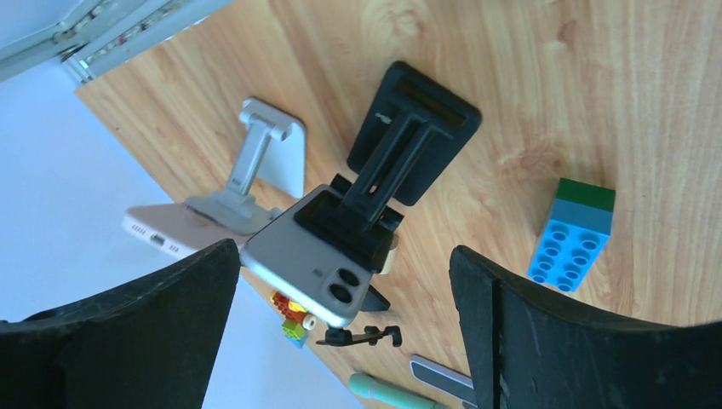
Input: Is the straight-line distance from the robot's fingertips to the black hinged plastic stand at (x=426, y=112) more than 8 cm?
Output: yes
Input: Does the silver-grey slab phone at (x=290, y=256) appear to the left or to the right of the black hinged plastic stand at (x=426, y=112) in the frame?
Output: left
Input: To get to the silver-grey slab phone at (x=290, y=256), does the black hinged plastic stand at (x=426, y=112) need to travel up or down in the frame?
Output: down
